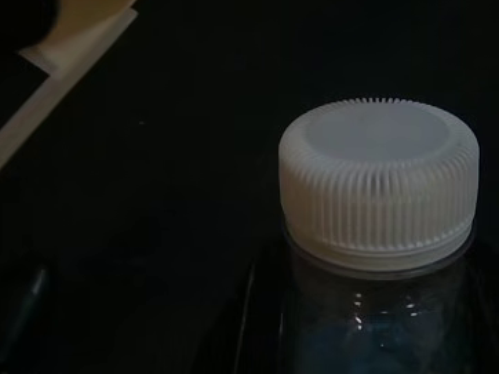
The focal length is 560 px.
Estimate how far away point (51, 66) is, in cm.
59.2
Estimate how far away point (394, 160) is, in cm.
7.0
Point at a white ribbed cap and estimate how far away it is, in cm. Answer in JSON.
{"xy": [378, 182], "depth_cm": 6.8}
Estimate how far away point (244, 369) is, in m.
0.07
